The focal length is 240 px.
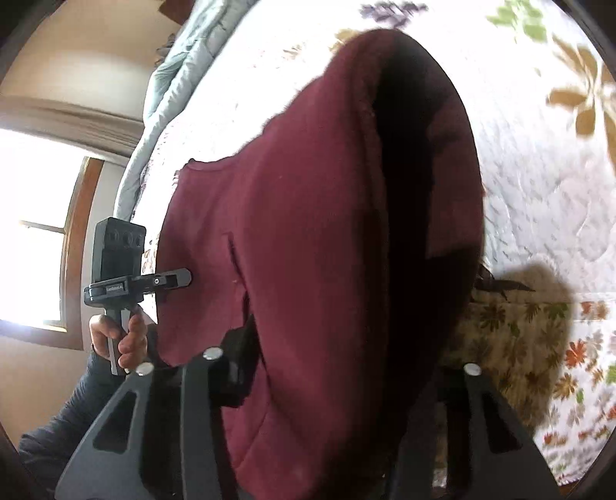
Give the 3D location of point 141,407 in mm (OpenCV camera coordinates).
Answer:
(-52, 47, 47)

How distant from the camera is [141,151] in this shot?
73.1 cm

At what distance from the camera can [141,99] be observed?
49.36 inches

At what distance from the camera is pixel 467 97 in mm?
123

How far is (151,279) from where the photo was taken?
0.186m

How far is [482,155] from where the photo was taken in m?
0.115

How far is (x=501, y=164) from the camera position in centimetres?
10.6

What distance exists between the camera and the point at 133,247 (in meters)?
0.209

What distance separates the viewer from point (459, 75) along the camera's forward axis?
125 millimetres

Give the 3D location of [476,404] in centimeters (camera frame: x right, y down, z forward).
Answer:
(5.2, 4.8, 4.9)

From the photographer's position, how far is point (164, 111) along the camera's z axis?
72.0 cm
